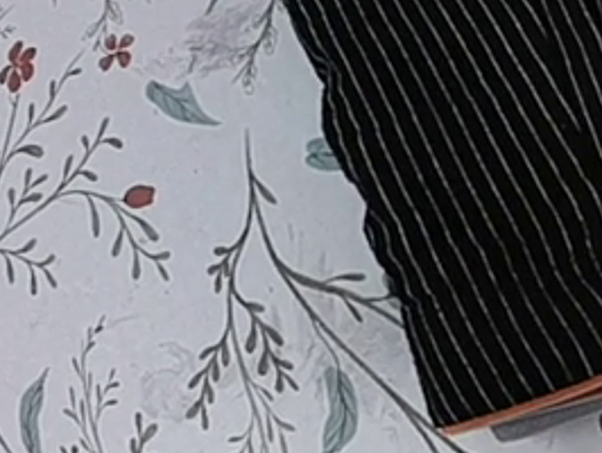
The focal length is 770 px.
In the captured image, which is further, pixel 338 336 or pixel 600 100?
pixel 338 336

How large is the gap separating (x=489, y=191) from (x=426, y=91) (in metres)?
0.034

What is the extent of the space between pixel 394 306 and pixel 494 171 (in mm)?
44

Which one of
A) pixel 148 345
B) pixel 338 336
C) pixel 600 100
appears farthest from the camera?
pixel 148 345

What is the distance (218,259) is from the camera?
8.83 inches

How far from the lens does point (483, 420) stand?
0.180 metres

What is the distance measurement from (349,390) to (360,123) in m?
0.072

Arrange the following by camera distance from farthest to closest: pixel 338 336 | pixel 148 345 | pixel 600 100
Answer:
1. pixel 148 345
2. pixel 338 336
3. pixel 600 100

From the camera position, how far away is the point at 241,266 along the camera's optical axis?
22.1cm

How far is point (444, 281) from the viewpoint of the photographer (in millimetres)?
191

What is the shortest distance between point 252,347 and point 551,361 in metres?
0.083

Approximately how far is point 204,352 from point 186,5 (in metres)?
0.113

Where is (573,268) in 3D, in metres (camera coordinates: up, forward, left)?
(-0.010, 0.178, -0.066)

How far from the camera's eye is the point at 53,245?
0.248m

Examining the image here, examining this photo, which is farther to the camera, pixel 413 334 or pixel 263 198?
pixel 263 198

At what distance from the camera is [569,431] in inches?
7.02

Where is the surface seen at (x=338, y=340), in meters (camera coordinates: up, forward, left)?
(-0.031, 0.206, -0.010)

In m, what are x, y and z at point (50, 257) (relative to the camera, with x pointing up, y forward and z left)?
(-0.010, 0.248, 0.083)

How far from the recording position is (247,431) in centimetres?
20.9

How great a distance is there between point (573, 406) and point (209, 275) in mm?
108

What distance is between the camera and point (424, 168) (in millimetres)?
199

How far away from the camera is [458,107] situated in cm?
20.0
